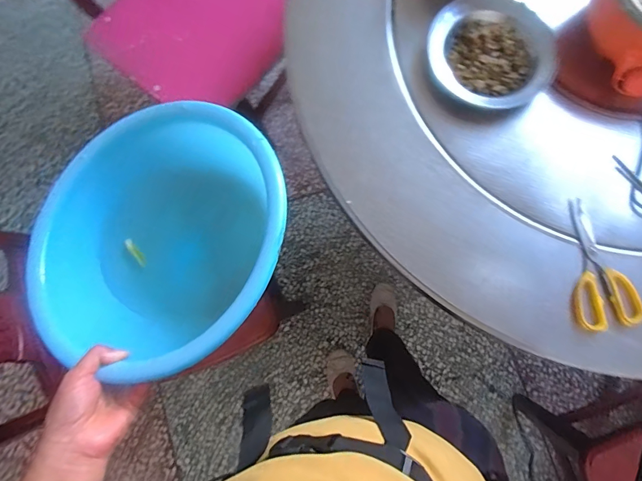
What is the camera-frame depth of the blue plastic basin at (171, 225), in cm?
45.9
